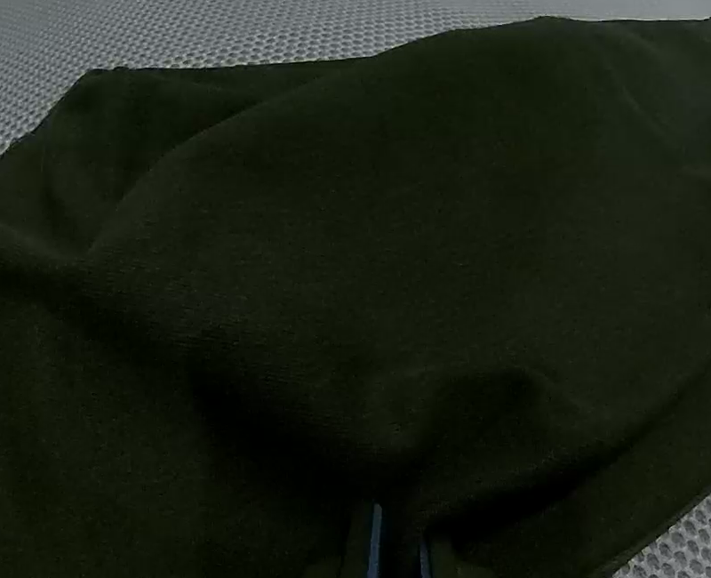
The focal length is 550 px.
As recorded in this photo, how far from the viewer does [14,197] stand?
0.155 meters

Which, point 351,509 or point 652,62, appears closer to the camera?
point 351,509

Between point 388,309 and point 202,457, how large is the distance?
5.9cm

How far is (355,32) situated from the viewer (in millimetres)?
241

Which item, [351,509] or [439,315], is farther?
[439,315]

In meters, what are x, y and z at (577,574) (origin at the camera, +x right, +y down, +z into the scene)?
(0.051, 0.065, 0.106)

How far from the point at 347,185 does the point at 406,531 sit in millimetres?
99

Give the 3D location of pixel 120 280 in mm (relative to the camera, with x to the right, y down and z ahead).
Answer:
(-60, -4, 131)

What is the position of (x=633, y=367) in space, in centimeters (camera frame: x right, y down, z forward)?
(7.8, 2.0, 14.0)

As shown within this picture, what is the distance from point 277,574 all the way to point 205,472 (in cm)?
2.7

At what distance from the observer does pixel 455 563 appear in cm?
8.9

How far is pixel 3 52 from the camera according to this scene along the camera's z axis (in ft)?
0.753

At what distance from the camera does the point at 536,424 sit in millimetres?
123

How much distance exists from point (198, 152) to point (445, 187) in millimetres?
77

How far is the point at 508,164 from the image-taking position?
0.591 feet

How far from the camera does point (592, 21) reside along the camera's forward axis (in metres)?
0.277

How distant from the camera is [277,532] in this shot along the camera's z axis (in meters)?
0.106

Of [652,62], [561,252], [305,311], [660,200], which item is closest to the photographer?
[305,311]

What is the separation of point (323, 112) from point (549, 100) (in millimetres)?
97

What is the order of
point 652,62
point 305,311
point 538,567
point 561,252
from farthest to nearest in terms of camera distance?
point 652,62 > point 561,252 > point 305,311 > point 538,567

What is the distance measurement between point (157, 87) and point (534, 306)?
0.153m

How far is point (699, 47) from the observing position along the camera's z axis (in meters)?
0.291

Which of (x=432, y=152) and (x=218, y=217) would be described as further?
(x=432, y=152)
